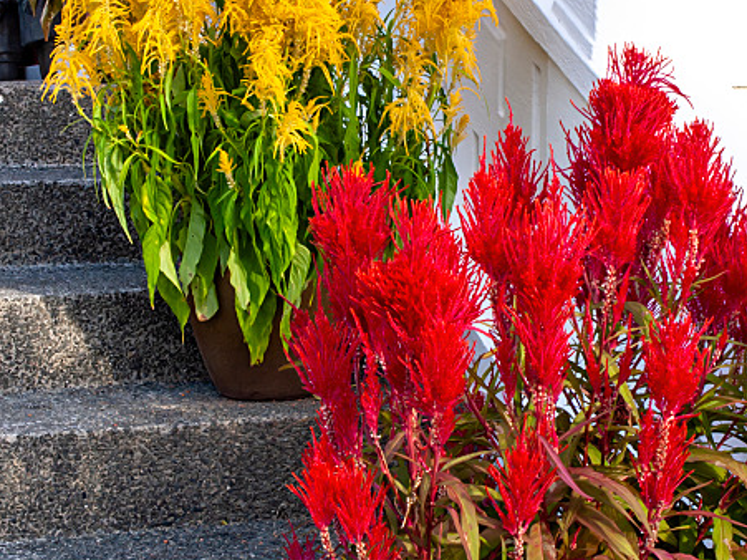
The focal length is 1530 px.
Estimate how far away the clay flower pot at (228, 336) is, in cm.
260.0
